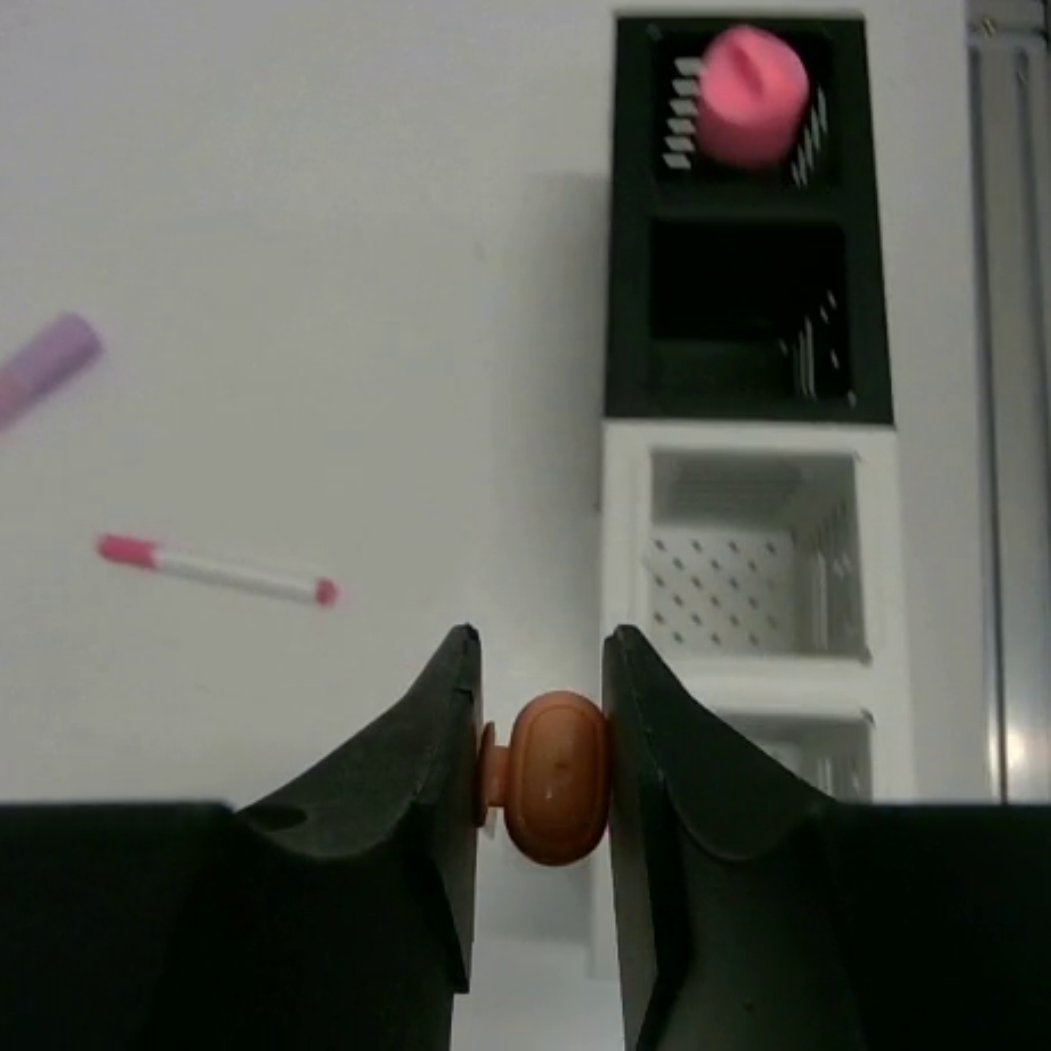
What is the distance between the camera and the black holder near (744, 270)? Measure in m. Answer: approx. 0.382 meters
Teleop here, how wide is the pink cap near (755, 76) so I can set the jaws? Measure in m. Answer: approx. 0.041 meters
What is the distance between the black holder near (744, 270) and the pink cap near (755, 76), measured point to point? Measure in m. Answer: approx. 0.076 meters
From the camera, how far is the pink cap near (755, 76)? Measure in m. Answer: approx. 0.337 meters
